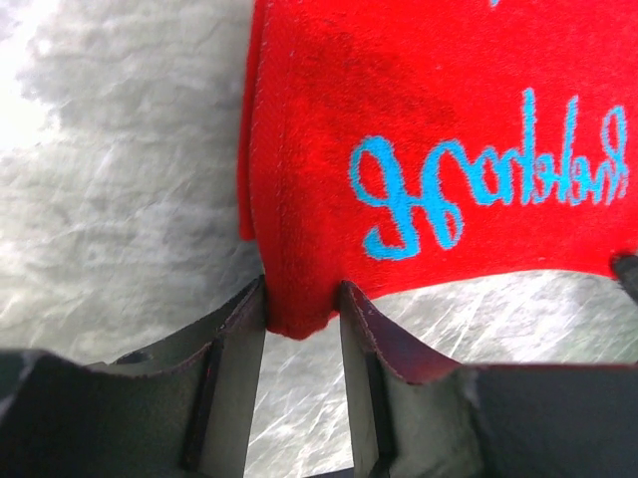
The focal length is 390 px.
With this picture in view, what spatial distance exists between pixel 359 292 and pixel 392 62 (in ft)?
0.249

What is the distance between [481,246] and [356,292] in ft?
0.292

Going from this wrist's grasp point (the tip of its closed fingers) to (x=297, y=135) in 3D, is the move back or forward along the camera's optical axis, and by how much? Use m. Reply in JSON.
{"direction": "back", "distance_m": 0.025}

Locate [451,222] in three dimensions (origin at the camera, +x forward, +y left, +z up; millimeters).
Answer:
(170, -58, 8)

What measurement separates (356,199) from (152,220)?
0.071 meters

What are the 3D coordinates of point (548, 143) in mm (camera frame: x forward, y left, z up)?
(171, -102, 43)

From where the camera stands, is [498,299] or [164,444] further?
[498,299]

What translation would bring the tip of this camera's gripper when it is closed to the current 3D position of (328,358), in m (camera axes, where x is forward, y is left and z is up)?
(0.041, -0.011, -0.039)

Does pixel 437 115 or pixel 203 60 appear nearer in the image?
pixel 203 60

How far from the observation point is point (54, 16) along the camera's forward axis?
8.9cm

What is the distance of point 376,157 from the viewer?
0.140m

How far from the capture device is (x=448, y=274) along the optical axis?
188 mm

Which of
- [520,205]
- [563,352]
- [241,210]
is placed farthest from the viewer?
[563,352]

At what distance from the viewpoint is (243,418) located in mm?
110

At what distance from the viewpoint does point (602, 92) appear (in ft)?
0.558

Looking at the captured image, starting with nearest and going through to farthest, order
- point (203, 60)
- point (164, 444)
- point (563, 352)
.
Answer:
point (164, 444), point (203, 60), point (563, 352)

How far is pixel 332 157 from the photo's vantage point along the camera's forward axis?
133 mm

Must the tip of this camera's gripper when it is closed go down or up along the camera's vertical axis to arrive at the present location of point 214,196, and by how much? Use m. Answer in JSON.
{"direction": "up", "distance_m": 0.032}

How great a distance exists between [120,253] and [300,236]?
59 millimetres

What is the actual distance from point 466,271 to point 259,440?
0.137 meters

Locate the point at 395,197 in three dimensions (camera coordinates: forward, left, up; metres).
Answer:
(0.151, -0.030, 0.017)

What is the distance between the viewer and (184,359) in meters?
0.073

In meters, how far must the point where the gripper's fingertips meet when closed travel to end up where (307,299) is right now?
0.005

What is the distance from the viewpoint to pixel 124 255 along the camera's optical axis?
12.4 centimetres

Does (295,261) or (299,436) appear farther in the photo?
(299,436)

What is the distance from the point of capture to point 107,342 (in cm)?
13.7

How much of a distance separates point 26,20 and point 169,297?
0.087m
